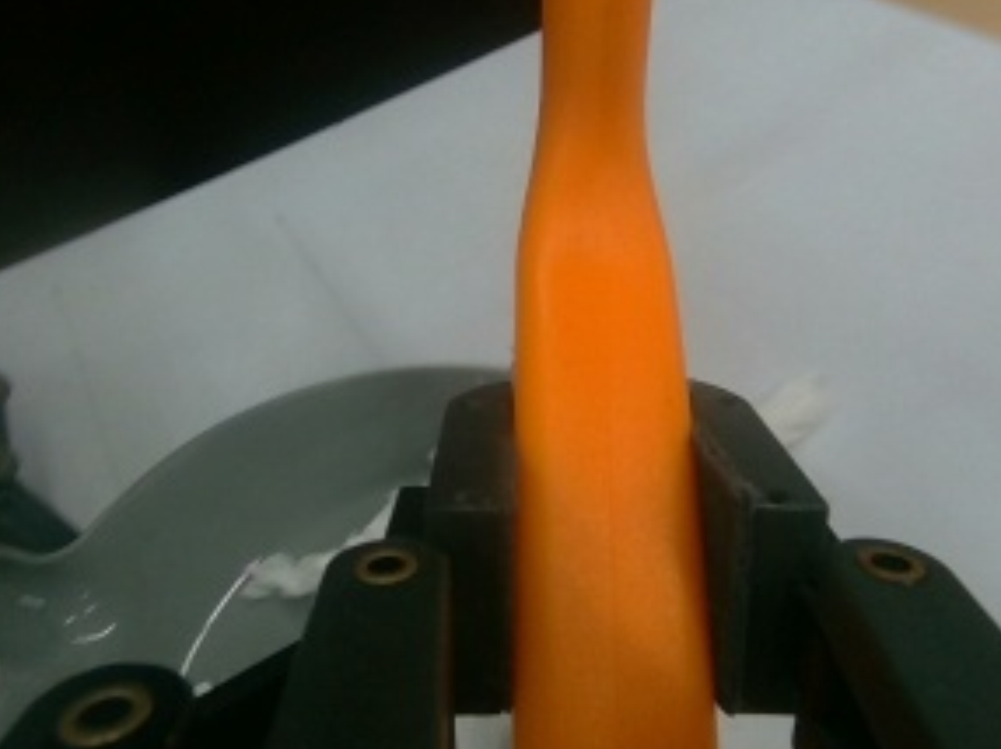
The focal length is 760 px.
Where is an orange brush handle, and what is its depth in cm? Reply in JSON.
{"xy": [614, 698], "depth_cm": 7.8}
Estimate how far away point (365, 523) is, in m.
0.22
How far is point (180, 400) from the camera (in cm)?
26.7
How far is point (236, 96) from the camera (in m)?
0.37
